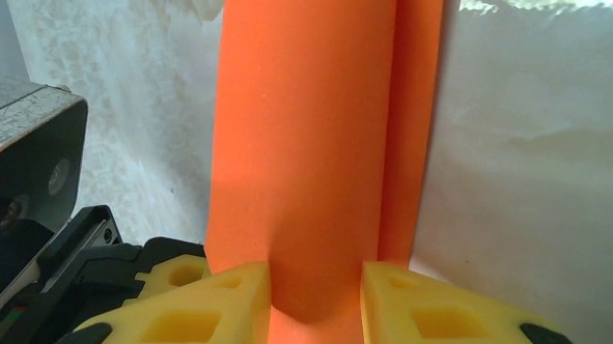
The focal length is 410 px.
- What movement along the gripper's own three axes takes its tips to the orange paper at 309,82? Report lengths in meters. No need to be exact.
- Reaching the orange paper at 309,82 means the fingers travel 0.00 meters left, 0.05 meters up and 0.01 meters forward.
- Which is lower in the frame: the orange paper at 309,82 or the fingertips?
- The fingertips are lower in the frame.
